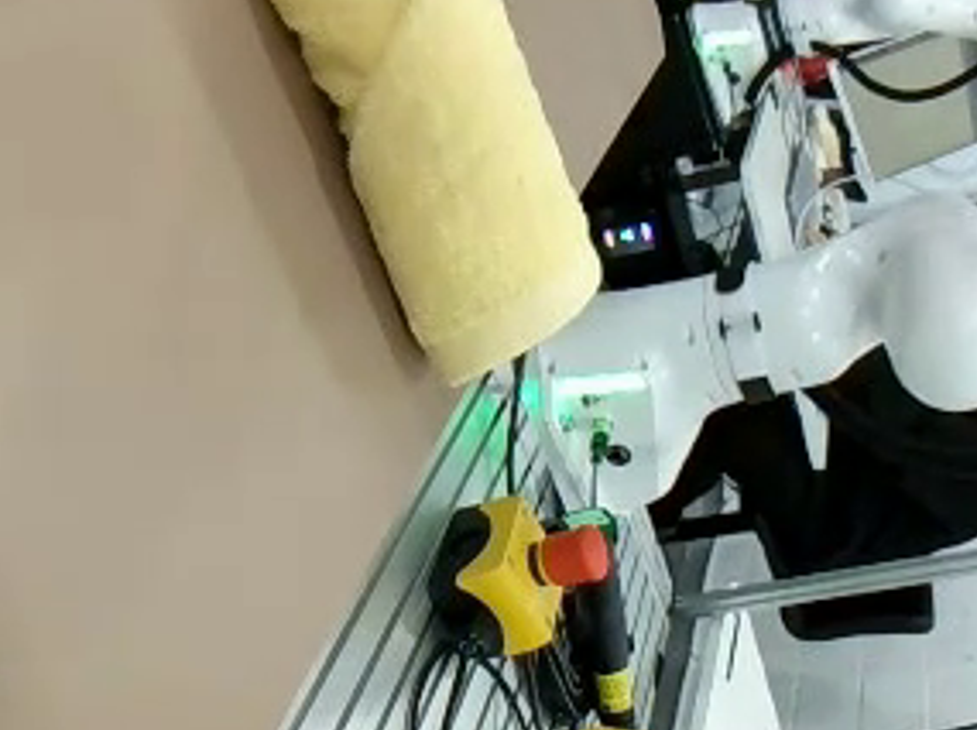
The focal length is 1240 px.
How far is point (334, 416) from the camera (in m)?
0.43
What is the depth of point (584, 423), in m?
1.01
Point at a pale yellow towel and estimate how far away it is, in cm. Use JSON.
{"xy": [413, 66], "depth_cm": 41.0}
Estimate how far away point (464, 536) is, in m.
0.81
